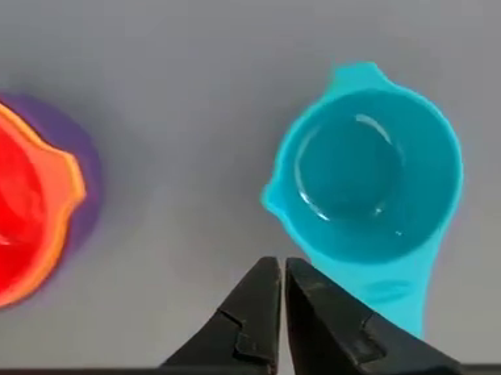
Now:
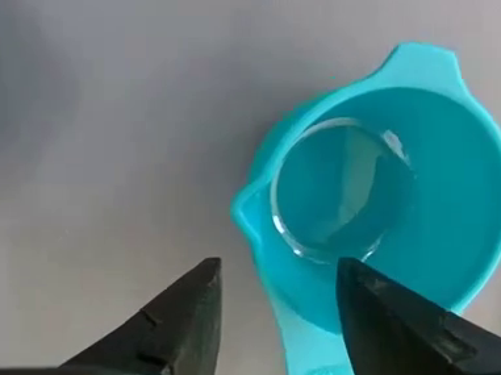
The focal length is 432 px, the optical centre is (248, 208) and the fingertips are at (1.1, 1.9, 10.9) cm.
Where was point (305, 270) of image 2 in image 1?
[328, 226]
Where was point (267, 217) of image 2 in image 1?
[294, 197]
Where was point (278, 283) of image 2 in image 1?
[307, 240]
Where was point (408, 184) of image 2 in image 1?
[398, 149]
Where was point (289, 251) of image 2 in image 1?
[314, 216]
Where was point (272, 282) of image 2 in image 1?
[302, 240]
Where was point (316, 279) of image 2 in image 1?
[336, 231]
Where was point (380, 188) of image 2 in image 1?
[380, 156]
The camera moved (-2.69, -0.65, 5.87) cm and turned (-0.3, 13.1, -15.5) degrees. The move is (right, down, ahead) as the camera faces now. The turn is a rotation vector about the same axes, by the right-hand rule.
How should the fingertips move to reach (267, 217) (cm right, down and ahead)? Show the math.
Same point in image 1: (294, 197)
Lens distortion: small
Corrected for the turn = (294, 197) rotated by (0.3, -13.1, 15.5) degrees = (198, 194)
Shift in x = 198 - 267 = -69 px
Pixels from centre = 198 - 248 = -50 px
Depth = (focal length · move right - pixels from centre · move ahead) / shift = (432 · (-2.69) - (-50) · 5.87) / (-69) = (-1162.08 - (-293.5)) / (-69) = -868.58 / (-69) = 12.6 cm
Right of the camera = (x - centre x) · depth / focal length = (267 - 248) · 12.6 / 432 = 0.6 cm
Down from the camera = (y - centre y) · depth / focal length = (217 - 208) · 12.6 / 432 = 0.3 cm
Offset = (right, down, depth) - fingertips = (0.6, 0.3, 12.6) - (1.1, 1.9, 10.9) = (-0.5, -1.6, 1.7) cm
Is that point where the fingertips would close? no
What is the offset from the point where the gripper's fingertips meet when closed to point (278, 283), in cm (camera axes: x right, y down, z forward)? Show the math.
Same point in image 1: (307, 240)
Lens distortion: small
Corrected for the turn = (307, 240) rotated by (0.3, -13.1, 15.5) degrees = (199, 239)
Shift in x = 199 - 278 = -79 px
Pixels from centre = 199 - 248 = -49 px
Depth = (focal length · move right - pixels from centre · move ahead) / shift = (432 · (-2.69) - (-49) · 5.87) / (-79) = (-1162.08 - (-287.63)) / (-79) = -874.45 / (-79) = 11.1 cm
Right of the camera = (x - centre x) · depth / focal length = (278 - 248) · 11.1 / 432 = 0.8 cm
Down from the camera = (y - centre y) · depth / focal length = (283 - 208) · 11.1 / 432 = 1.9 cm
Offset = (right, down, depth) - fingertips = (0.8, 1.9, 11.1) - (1.1, 1.9, 10.9) = (-0.3, 0.0, 0.2) cm
Is that point where the fingertips would close? yes
